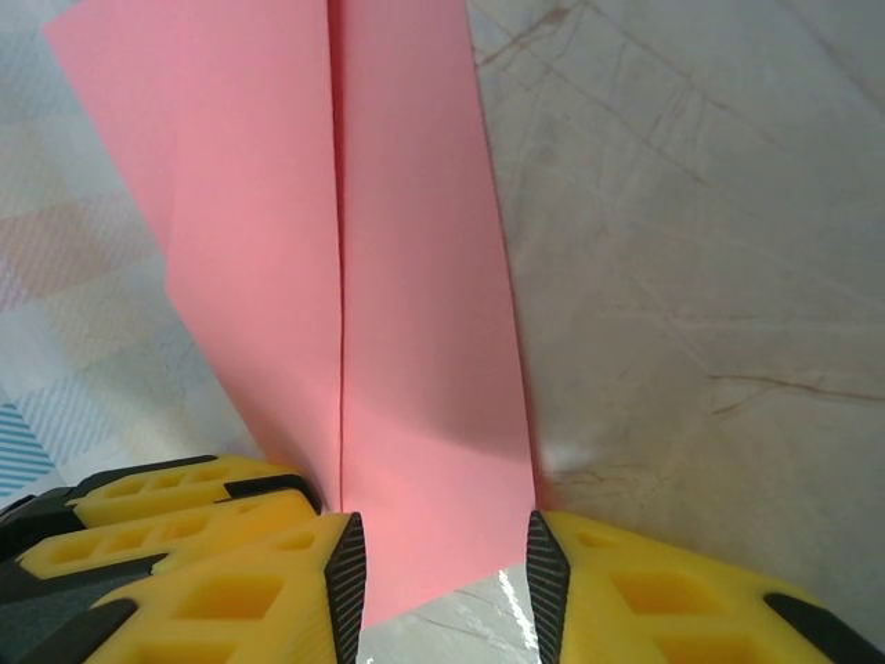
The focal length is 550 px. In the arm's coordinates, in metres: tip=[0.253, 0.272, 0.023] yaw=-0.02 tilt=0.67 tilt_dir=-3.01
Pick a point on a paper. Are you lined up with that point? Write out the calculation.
Paper: at (253, 206)
Where the gripper would land if lowered straight down: (490, 488)
Offset right in the image: about -0.058 m
Offset up in the image: about 0.045 m
Image right, in the arm's axes = (cos(yaw), sin(yaw)) = (cos(-0.02), sin(-0.02)) = (1.000, -0.020)
Image up, in the arm's axes = (-sin(yaw), cos(yaw)) = (0.020, 1.000)
Move = offset right * image right + offset up * image up = -0.058 * (1.000, -0.020) + 0.045 * (0.020, 1.000) = (-0.057, 0.046) m
Target = tip + move = (0.253, 0.272) + (-0.057, 0.046) = (0.196, 0.318) m
Distance to move = sqrt((-0.057)^2 + 0.046^2) = 0.073 m
Lined up (within 0.02 m)? 0.073 >= 0.02, so no
